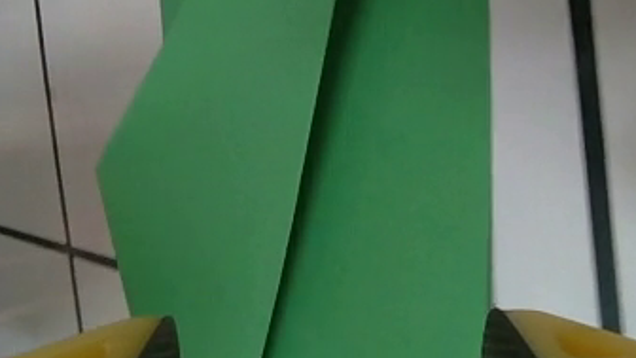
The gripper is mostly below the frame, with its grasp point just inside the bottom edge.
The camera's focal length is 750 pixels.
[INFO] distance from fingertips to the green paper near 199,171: 3 inches
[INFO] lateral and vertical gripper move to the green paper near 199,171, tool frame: left: 1 inch, down: 1 inch
